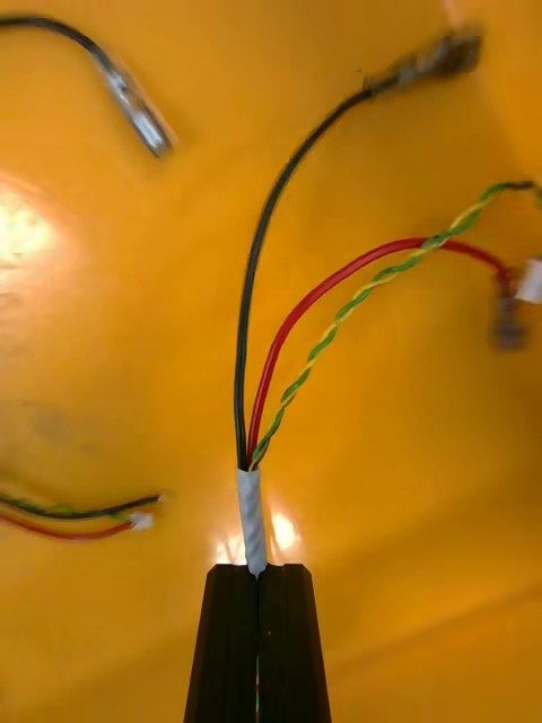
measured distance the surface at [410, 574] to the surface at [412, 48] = 0.141 metres
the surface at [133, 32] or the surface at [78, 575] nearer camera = the surface at [133, 32]
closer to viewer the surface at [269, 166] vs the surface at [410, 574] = the surface at [269, 166]
